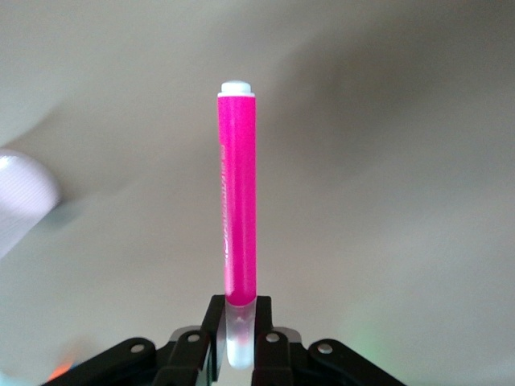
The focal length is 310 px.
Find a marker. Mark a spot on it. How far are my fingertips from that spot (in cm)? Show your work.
Where the fingertips would meet: pixel (240, 314), depth ~ 16.4 cm
Marker: pixel (236, 100), depth ~ 11.6 cm
Ahead = object depth - fingertip depth = 11.6 - 16.4 = -4.8 cm
Right of the fingertips ~ 0.2 cm
Down from the fingertips ~ -9.8 cm
Total distance = sqrt(ahead**2 + right**2 + down**2) = sqrt((-4.8)**2 + 0.2**2 + (-9.8)**2) = 10.9 cm
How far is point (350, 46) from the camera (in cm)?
21.1
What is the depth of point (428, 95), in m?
0.227
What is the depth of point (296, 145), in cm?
26.4
